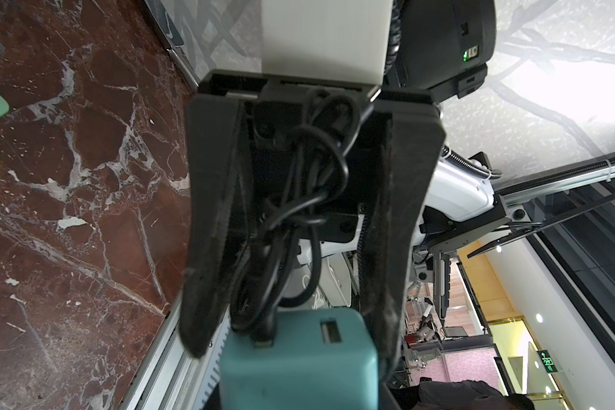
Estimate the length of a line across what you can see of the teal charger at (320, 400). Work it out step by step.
Physical span ≈ 3.8 cm
Edge pixels: (220, 401), (378, 400)
Apparent span = √((378 - 220)² + (401 - 400)²) = 158 px
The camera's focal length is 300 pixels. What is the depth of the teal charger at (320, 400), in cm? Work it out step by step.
Depth = focal length · physical span / apparent span = 300 · 3.8 / 158 = 7.2 cm
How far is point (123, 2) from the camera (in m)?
0.448
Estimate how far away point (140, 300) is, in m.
0.358
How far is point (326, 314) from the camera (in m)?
0.086
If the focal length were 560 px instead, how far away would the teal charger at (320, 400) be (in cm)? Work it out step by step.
Depth = focal length · physical span / apparent span = 560 · 3.8 / 158 = 13.5 cm
